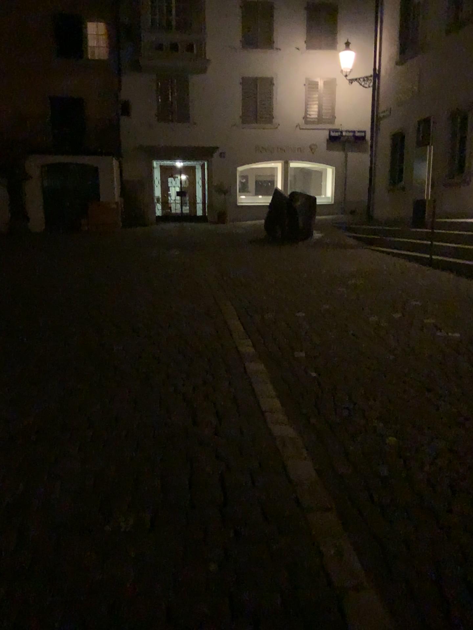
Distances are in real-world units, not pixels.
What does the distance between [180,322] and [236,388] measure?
1.65 meters

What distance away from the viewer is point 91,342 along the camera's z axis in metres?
4.38

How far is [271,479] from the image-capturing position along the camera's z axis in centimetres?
241

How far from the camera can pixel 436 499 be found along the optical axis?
2.27 m

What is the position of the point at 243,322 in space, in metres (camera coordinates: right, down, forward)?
(0.08, 0.14, 4.98)

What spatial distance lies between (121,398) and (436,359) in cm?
234

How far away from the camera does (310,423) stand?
300 centimetres

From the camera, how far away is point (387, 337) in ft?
14.7

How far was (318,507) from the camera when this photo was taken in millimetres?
2238

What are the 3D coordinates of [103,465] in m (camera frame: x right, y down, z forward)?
(-0.63, 0.75, 2.49)

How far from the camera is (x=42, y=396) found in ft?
10.7

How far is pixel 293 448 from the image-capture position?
2699 millimetres

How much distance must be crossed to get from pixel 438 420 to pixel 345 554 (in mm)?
1318

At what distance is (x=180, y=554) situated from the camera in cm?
193

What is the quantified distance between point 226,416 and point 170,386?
57 cm

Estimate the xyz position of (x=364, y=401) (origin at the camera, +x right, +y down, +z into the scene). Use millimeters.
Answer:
(807, 583, 3268)
